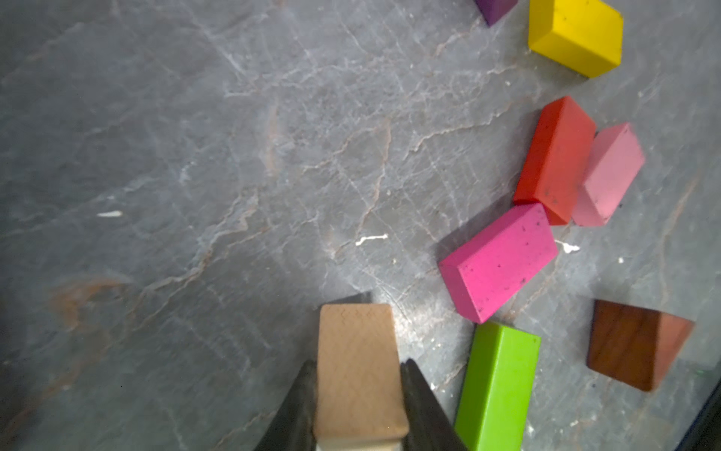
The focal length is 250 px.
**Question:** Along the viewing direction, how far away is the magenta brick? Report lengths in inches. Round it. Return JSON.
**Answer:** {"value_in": 5}

